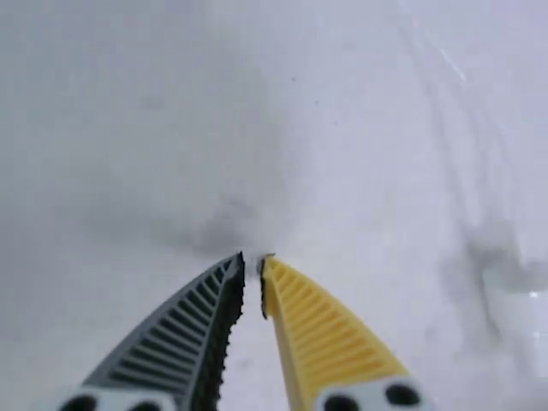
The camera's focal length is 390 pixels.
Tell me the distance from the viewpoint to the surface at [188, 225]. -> Depth: 5.4 inches.
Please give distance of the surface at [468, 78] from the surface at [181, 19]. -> Roughly 4.1 inches in a straight line.
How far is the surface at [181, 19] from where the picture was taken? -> The surface at [181, 19] sits about 5.2 inches away.
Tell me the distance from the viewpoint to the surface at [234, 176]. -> About 5.5 inches.
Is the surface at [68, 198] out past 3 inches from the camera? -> Yes.
